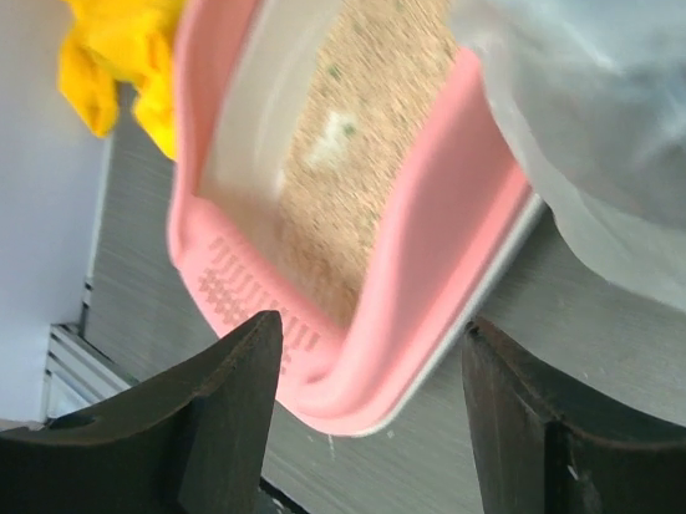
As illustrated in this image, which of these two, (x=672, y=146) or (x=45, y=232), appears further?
(x=45, y=232)

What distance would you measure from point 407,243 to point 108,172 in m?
0.589

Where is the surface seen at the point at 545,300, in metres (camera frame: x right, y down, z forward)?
(0.142, 0.030, 0.367)

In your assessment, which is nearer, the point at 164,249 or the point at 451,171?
the point at 451,171

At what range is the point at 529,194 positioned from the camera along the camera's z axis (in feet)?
0.943

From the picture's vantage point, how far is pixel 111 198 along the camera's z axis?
0.735 m

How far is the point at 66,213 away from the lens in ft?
2.668

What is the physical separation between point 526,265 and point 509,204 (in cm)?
10.1

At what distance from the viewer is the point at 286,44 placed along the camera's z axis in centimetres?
45.7

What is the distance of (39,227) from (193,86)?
19.35 inches

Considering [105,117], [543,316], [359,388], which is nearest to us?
[359,388]

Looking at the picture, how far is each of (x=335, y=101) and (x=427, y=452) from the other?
12.11 inches

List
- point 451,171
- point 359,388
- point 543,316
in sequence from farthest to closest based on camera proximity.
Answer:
point 543,316 → point 359,388 → point 451,171

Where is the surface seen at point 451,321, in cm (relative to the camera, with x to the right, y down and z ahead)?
(6.6, 3.9, 32.2)

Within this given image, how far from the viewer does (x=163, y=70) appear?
0.432m

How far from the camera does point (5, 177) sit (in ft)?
2.427

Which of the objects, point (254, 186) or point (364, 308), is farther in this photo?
point (254, 186)

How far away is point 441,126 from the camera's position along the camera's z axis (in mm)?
252

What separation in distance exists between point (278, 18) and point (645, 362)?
0.373 meters

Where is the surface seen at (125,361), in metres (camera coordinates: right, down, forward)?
(-0.280, 0.135, 0.714)

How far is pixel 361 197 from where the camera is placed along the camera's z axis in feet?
1.476

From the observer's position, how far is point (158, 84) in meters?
0.449

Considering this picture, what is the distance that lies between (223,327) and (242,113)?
18.3cm
